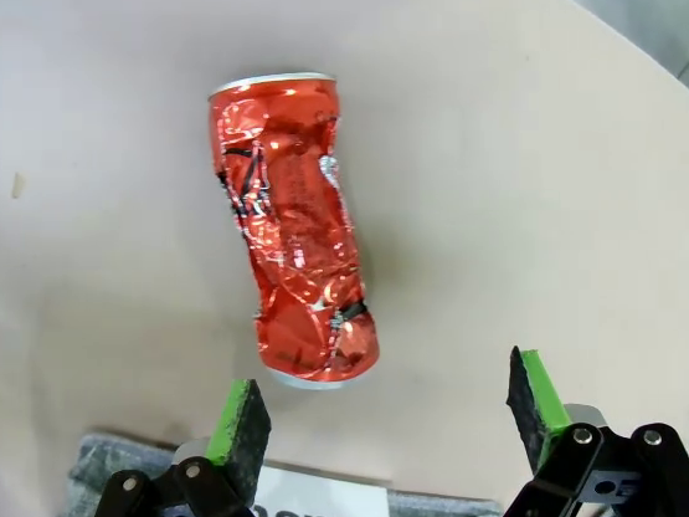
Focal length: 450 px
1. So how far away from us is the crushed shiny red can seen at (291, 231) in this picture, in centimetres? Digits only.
16
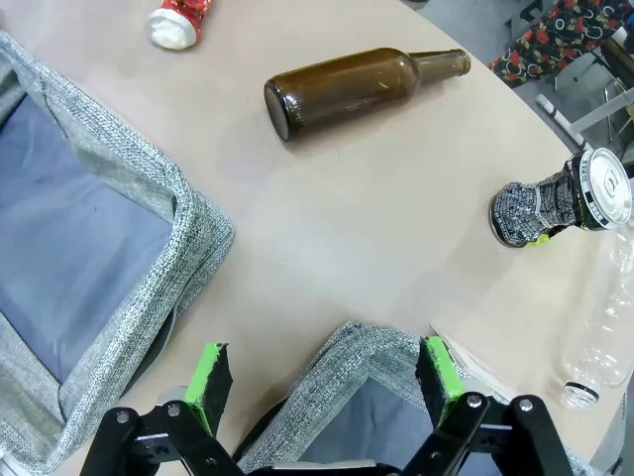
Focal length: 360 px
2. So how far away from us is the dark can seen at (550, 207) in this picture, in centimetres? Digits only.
23
